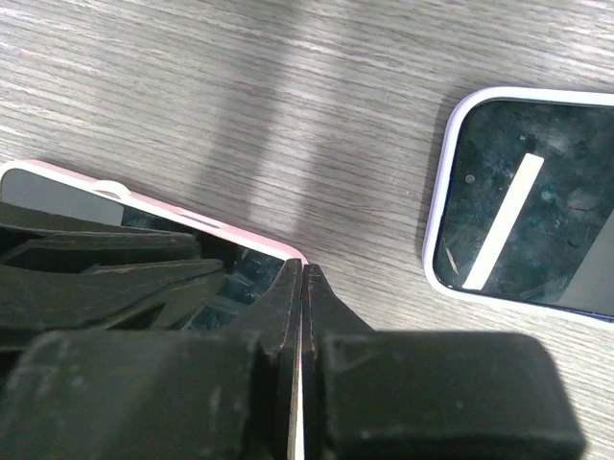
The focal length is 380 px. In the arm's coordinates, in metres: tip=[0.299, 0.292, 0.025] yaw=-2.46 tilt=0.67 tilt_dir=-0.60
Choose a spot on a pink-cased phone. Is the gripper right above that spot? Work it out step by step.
Pink-cased phone: at (113, 191)
Going straight down, the gripper lands at: (308, 265)
Offset right in the image ≈ -0.086 m
Offset up in the image ≈ 0.029 m
Image right, in the arm's axes = (cos(yaw), sin(yaw)) = (cos(-2.46), sin(-2.46)) = (-0.777, -0.630)
Image up, in the arm's axes = (-sin(yaw), cos(yaw)) = (0.630, -0.777)
Move = offset right × image right + offset up × image up = -0.086 × (-0.777, -0.630) + 0.029 × (0.630, -0.777) = (0.085, 0.032) m
Goal = tip + move = (0.299, 0.292) + (0.085, 0.032) = (0.384, 0.324) m
Length of the move = √(0.085² + 0.032²) = 0.091 m
Lined up (within 0.02 m)? 0.091 ≥ 0.02, so no
